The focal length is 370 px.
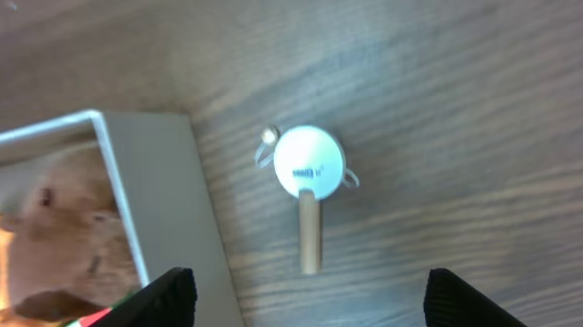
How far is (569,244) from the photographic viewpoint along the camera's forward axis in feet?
0.81

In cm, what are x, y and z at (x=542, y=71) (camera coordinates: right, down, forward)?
(16.7, -6.1, 23.9)

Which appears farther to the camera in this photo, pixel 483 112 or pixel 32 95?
pixel 32 95

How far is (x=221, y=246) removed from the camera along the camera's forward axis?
0.28 meters

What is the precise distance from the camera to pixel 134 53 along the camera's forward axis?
278 mm

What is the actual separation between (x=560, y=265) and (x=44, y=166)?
15.27 inches

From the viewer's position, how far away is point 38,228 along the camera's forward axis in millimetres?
186

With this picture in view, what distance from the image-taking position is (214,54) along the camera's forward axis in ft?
0.88

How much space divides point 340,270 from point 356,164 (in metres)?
0.08

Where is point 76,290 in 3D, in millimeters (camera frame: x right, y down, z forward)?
(-103, 61, 181)

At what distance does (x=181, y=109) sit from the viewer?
27.7 centimetres

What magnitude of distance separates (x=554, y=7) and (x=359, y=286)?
23.2 cm

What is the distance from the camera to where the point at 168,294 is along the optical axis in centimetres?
8.2

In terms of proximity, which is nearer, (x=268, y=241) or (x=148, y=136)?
(x=148, y=136)

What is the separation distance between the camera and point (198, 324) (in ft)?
0.71

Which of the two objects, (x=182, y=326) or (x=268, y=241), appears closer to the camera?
(x=182, y=326)

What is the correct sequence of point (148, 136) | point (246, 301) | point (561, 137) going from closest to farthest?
point (148, 136) < point (561, 137) < point (246, 301)

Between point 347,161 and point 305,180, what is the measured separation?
3.4 cm

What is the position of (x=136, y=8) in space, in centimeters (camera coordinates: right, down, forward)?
(-11.4, -11.5, 27.5)

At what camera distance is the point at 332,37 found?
256 millimetres

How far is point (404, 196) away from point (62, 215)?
207mm

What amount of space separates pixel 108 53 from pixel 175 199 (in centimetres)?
13.7

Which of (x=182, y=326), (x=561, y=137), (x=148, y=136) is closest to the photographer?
(x=182, y=326)
